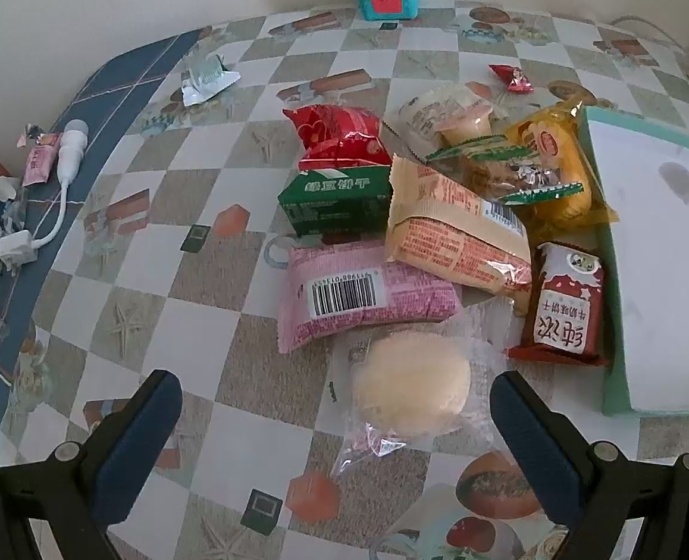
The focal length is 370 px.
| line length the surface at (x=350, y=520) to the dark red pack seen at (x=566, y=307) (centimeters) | 16.4 |
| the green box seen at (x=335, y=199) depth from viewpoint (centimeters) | 21.3 |
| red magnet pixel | Not found |
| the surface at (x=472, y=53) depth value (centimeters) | 31.5 |
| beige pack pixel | (x=457, y=231) |
